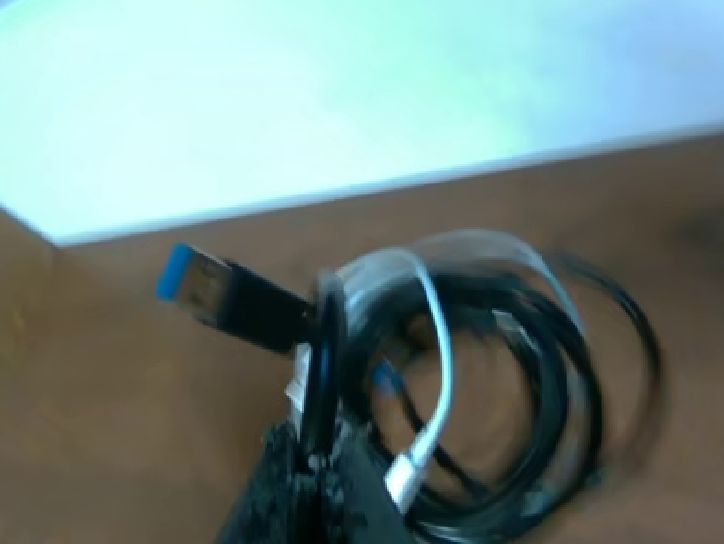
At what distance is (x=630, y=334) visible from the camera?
0.51 meters

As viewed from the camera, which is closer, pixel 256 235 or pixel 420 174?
pixel 420 174

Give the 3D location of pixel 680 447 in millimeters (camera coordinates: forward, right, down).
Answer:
(451, 225, 125)

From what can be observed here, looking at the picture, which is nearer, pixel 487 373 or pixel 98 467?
pixel 487 373

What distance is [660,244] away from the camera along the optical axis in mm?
531

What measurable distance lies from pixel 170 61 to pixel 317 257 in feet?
0.87

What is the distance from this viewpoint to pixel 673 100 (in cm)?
53.4

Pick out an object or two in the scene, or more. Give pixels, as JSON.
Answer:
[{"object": "white cable", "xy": [446, 369]}, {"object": "coil", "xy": [525, 419]}, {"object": "blue-tipped plug", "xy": [214, 295]}]

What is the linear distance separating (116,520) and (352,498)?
26.28 inches

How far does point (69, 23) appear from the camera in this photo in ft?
1.84

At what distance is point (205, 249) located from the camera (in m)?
0.80

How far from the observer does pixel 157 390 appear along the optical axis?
705mm

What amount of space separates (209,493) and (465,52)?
48.7 cm

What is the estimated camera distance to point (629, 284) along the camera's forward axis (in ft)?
1.72

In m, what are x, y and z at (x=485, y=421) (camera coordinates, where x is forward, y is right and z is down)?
(0.519, 0.102, 0.126)

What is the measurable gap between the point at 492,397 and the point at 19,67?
0.60 metres

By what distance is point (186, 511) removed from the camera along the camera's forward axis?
60.2cm

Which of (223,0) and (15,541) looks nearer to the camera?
(223,0)
